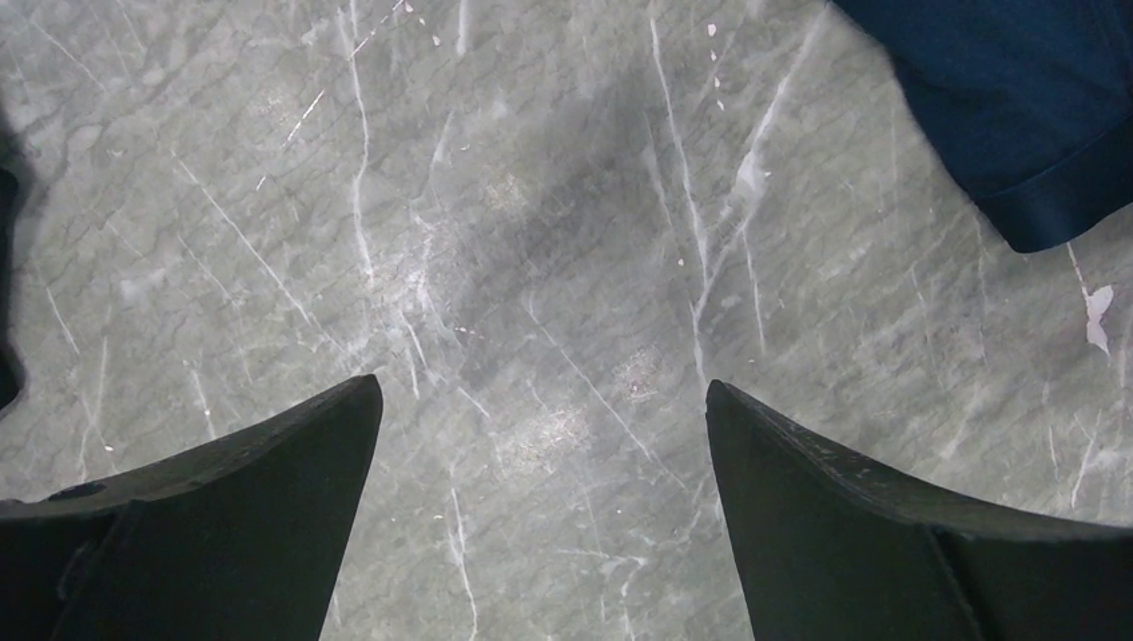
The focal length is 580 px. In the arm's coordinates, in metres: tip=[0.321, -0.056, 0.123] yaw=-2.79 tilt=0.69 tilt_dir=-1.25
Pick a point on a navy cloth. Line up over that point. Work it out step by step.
Navy cloth: pixel (1013, 67)
Going straight down, the gripper lands at: (547, 314)
Error right in the picture ≈ 0.181 m
Error up in the picture ≈ 0.102 m
Picture right, in the arm's axes = (cos(yaw), sin(yaw)) = (cos(-2.79), sin(-2.79)) = (-0.939, -0.344)
Picture up, in the arm's axes = (-sin(yaw), cos(yaw)) = (0.344, -0.939)
Move = error right × picture right + error up × picture up = 0.181 × (-0.939, -0.344) + 0.102 × (0.344, -0.939) = (-0.135, -0.158) m
New position = tip + move = (0.321, -0.056) + (-0.135, -0.158) = (0.186, -0.214) m
Length of the move = √((-0.135)² + (-0.158)²) = 0.208 m
Already lined up (within 0.02 m)? 0.208 ≥ 0.02, so no
